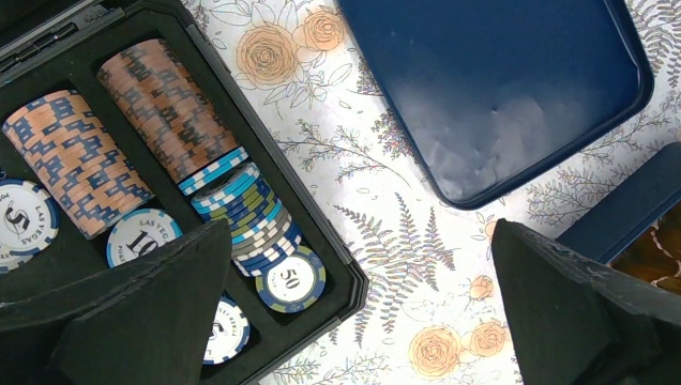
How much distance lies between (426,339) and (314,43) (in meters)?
0.222

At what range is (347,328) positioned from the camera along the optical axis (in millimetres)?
324

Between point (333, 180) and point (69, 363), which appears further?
point (333, 180)

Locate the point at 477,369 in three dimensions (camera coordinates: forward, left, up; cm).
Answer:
(33.9, -10.1, -13.1)

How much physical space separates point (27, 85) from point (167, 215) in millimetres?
94

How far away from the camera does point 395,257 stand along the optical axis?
0.323m

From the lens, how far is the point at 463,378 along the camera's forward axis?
1.109 ft

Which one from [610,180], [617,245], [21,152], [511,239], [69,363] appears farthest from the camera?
[610,180]

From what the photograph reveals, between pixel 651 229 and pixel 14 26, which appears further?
pixel 651 229

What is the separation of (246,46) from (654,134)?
0.310 m

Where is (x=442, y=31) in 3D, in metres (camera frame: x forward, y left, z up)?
(0.311, -0.071, 0.112)

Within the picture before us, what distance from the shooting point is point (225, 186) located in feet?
0.794

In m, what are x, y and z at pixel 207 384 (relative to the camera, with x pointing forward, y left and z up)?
(0.265, 0.074, -0.107)

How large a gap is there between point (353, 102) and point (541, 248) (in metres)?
0.217

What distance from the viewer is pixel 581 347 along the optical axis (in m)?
0.087

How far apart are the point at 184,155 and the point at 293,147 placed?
87mm

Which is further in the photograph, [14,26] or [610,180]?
[610,180]

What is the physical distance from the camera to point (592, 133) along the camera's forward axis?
0.328 m

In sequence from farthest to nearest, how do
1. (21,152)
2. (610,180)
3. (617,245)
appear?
1. (610,180)
2. (617,245)
3. (21,152)

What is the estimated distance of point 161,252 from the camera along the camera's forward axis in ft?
0.369

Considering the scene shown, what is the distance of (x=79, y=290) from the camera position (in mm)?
91

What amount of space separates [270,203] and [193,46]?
0.306 feet

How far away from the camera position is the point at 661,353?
0.063 m
